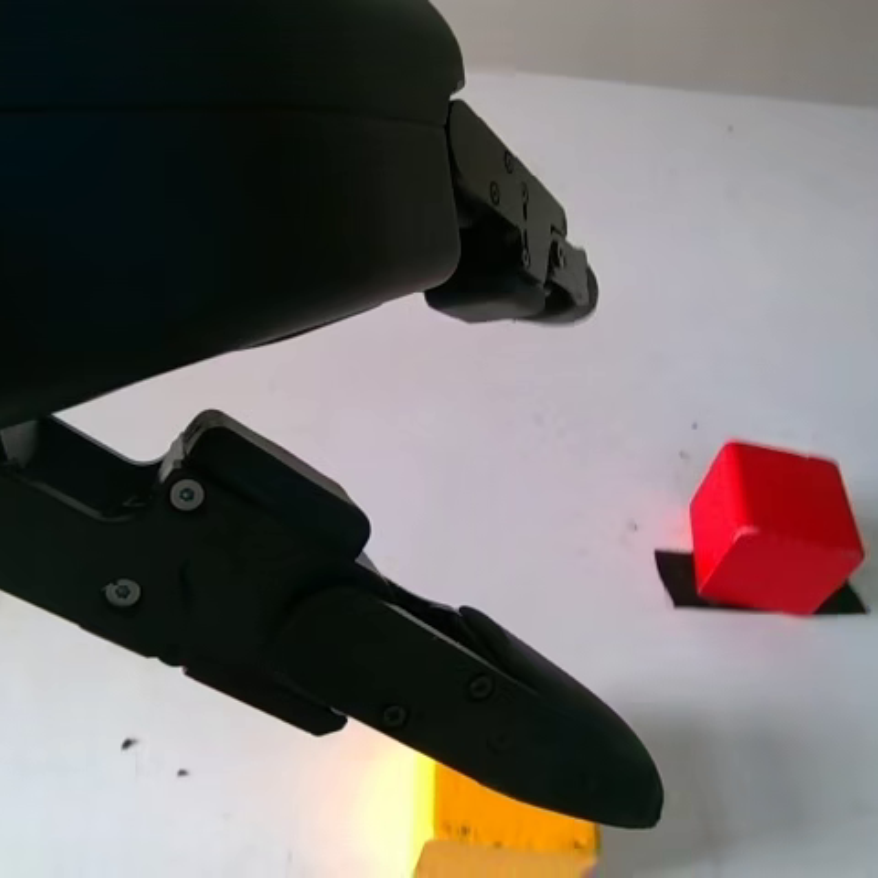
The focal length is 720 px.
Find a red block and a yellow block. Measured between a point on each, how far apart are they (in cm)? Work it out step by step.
Red block: at (774, 529), depth ≈ 25.7 cm
Yellow block: at (509, 831), depth ≈ 18.1 cm
Difference in the image plane ≈ 12.6 cm
Depth difference = 25.7 - 18.1 = 7.6 cm
Straight-line distance = √(difference in the image plane² + depth difference²) = √(12.6² + 7.6²) = 14.7 cm
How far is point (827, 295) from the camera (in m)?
0.41
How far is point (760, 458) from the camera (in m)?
0.28
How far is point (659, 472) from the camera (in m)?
0.33
